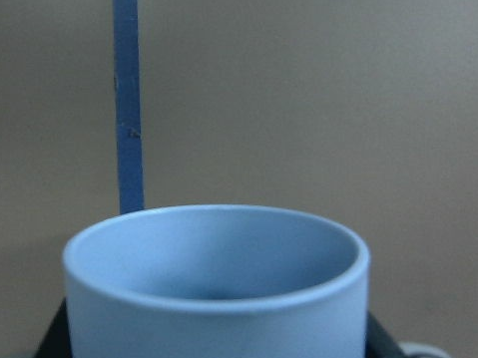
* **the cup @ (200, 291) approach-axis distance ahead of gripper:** 11mm.
